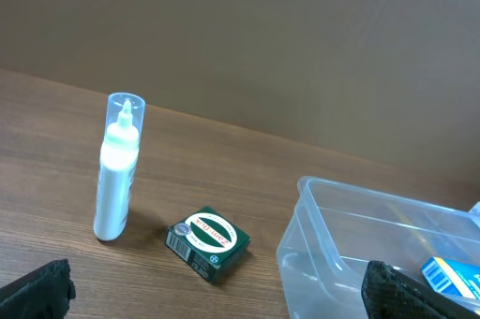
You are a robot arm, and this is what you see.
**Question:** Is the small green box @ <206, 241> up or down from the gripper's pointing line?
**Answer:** It's down in the gripper's frame.

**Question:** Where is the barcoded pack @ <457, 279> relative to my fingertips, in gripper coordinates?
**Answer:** You'd move 27.1 centimetres to the right, 19.1 centimetres down and 18.2 centimetres forward.

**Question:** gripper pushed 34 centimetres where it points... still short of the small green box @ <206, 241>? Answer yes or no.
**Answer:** No.

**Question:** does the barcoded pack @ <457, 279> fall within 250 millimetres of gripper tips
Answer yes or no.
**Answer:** No.

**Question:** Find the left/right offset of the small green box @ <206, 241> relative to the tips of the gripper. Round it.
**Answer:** 1 centimetre to the left.

